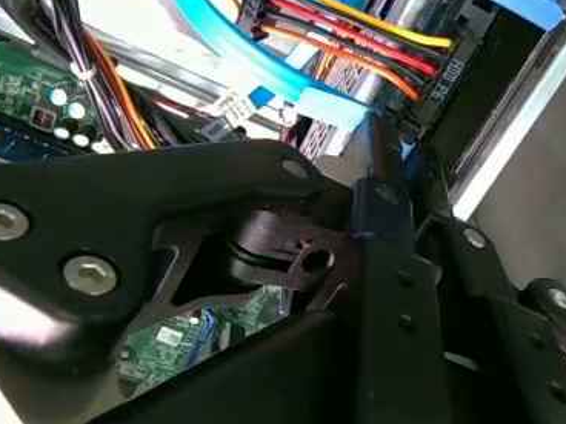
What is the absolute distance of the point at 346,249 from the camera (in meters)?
0.104

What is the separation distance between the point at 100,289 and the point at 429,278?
0.161 ft

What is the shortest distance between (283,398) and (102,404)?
0.021 m

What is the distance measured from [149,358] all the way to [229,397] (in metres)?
0.324

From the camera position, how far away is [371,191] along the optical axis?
0.116 metres

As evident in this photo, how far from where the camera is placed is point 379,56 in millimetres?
143

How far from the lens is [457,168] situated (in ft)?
0.530

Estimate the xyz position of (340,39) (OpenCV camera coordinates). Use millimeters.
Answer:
(14, -42, 145)

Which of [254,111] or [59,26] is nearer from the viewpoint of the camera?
[59,26]

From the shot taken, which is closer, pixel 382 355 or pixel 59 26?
pixel 382 355

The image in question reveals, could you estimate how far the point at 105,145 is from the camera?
287 mm

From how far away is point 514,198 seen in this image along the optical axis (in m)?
0.259

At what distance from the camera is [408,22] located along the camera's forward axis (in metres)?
0.149

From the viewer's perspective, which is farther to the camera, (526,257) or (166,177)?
(526,257)

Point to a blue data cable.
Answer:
(243, 34)

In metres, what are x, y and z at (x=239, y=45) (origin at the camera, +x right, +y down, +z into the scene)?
(-0.010, -0.039, 0.145)

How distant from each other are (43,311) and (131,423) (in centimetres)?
1.5

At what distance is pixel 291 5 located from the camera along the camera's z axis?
5.70 inches
